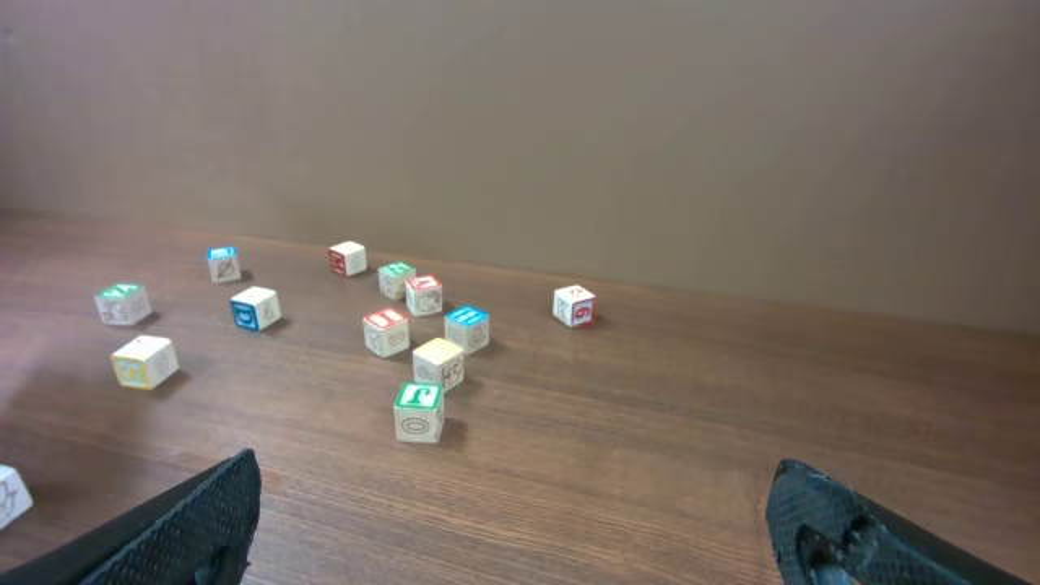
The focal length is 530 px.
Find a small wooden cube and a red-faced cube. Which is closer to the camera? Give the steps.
Small wooden cube: pixel (147, 364), depth ≈ 40.3 cm
Red-faced cube: pixel (572, 299), depth ≈ 51.7 cm
Comparison: 40.3 < 51.7
Closer: small wooden cube
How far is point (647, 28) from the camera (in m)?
0.51
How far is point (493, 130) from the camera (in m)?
0.59
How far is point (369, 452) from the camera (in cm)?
35.6
